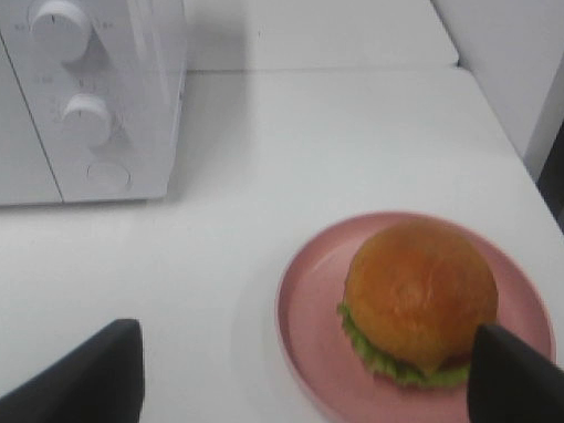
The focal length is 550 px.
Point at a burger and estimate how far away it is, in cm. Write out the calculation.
Position in the image: (421, 297)
Edge pixels: (381, 374), (454, 227)
Size in pixels = √((454 − 381)² + (374 − 227)²) = 164 px
True size ≈ 10.6 cm
Distance from the camera = focal length × true size / size in pixels = 550 × 10.6 / 164 = 35.5 cm
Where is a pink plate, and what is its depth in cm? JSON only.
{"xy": [311, 305], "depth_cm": 42.6}
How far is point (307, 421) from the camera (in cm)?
38.2
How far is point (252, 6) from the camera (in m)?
0.808
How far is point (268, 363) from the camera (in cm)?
41.3
